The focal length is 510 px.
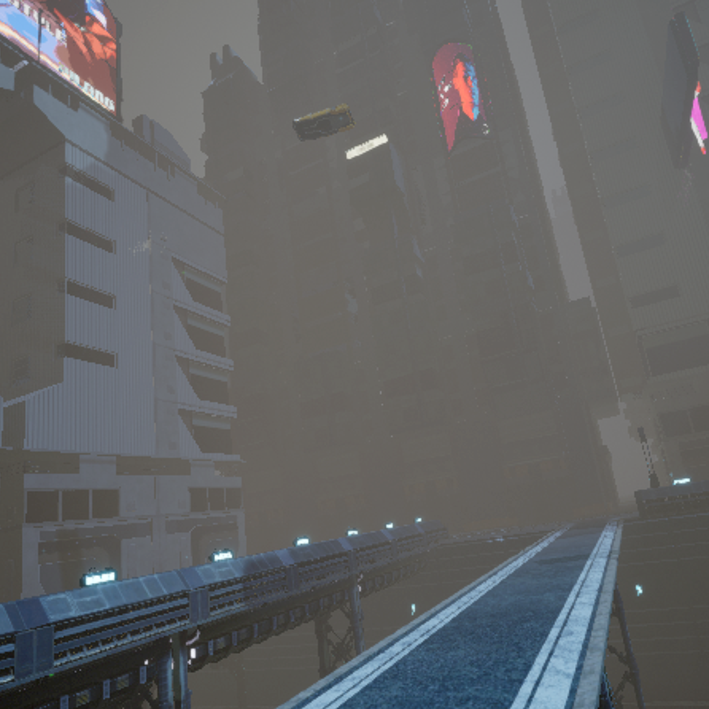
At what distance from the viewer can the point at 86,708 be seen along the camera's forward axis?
1634 cm

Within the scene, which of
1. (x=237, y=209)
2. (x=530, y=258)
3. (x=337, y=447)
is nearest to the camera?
(x=530, y=258)

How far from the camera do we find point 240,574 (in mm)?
22155

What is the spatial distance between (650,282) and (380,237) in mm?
32976

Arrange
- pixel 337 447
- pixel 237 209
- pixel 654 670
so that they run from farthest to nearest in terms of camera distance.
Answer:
pixel 237 209
pixel 337 447
pixel 654 670

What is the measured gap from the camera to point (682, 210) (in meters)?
51.3

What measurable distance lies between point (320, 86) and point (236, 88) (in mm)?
13385

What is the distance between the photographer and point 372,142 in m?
67.2

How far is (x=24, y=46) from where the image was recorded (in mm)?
53285

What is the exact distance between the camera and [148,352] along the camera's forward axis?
55169 mm

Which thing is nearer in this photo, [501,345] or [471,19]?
[501,345]

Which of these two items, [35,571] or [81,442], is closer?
[35,571]

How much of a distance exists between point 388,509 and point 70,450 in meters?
33.0

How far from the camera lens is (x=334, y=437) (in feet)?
202

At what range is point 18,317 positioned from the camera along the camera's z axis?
171 ft

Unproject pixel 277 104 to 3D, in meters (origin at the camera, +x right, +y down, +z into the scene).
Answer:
(-10.73, -36.51, 80.28)

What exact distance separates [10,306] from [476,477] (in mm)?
49527

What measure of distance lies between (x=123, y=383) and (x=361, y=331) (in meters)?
28.7

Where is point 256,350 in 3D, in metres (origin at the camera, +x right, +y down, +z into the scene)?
(-12.90, -0.22, 71.77)

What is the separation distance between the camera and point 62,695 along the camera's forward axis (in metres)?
15.5

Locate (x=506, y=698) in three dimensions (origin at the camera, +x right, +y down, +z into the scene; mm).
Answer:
(2164, 4906, 6658)

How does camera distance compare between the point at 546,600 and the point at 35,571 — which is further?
the point at 35,571

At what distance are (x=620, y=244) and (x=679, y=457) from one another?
77.2 feet
